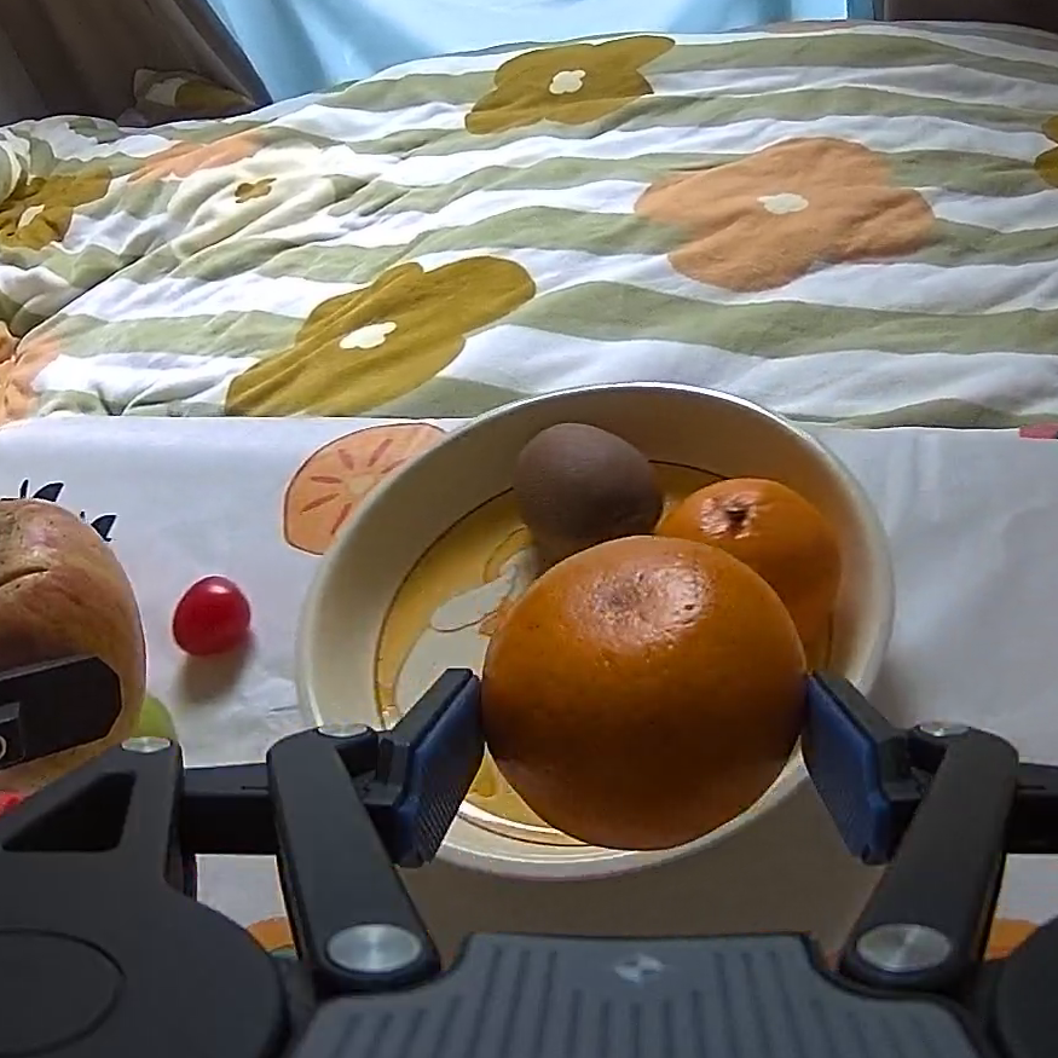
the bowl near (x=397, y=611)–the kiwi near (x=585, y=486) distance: 8.7 centimetres
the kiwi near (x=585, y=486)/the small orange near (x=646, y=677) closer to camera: The small orange
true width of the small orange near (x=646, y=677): 4.9 centimetres
